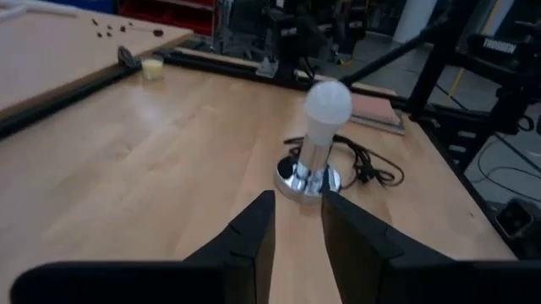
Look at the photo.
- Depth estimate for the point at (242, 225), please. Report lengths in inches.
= 3
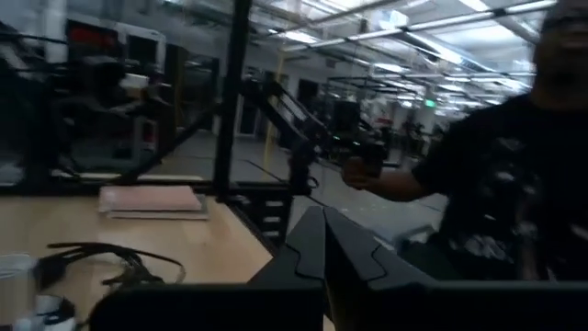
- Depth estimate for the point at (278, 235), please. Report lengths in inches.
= 32
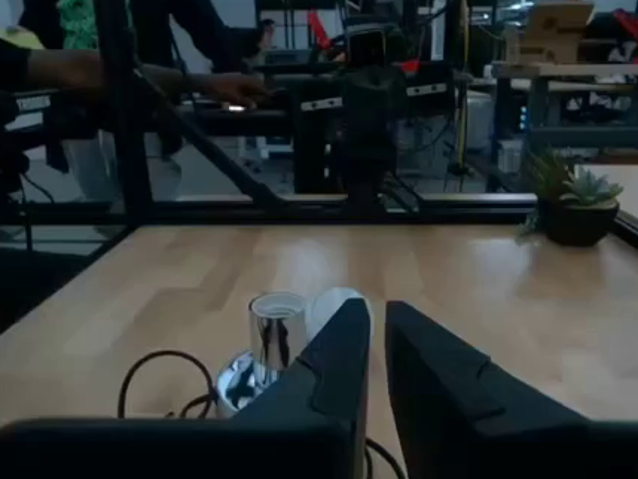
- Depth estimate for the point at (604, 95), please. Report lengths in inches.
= 105
